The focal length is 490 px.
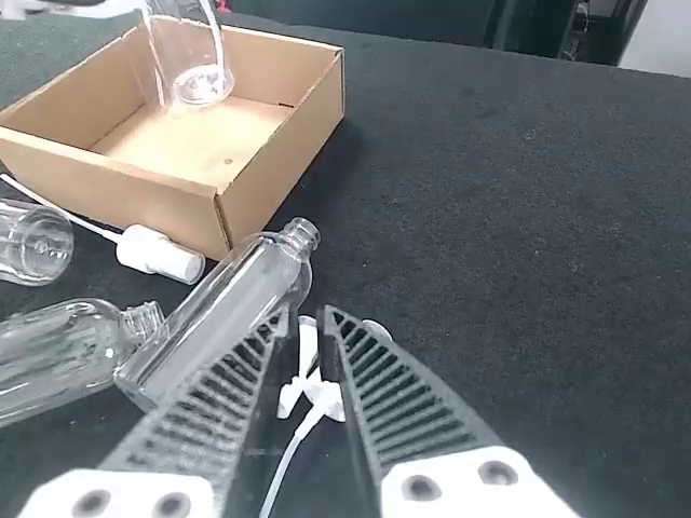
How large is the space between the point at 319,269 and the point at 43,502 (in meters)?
0.175

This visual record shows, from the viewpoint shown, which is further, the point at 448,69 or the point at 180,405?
the point at 448,69

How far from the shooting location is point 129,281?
240 mm

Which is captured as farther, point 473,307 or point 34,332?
point 473,307

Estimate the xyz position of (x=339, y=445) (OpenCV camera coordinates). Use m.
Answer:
(0.000, 0.073, 0.188)

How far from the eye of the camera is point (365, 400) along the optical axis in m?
0.098

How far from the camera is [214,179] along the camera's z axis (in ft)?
0.914

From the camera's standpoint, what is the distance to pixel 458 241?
24.9 centimetres

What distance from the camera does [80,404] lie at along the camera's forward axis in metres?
0.201

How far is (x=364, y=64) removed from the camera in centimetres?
35.9

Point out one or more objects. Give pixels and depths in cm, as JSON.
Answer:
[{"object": "box", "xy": [270, 174], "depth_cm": 24.2}]

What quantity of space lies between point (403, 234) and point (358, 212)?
2.8 centimetres

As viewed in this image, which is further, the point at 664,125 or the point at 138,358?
the point at 664,125

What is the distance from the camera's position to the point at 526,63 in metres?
0.351

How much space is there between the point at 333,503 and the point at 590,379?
114 millimetres

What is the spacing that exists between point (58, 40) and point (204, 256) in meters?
0.299

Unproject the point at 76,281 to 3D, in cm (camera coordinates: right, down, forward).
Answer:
(-12.9, 1.4, 24.2)

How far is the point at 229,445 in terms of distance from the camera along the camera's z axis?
87 millimetres
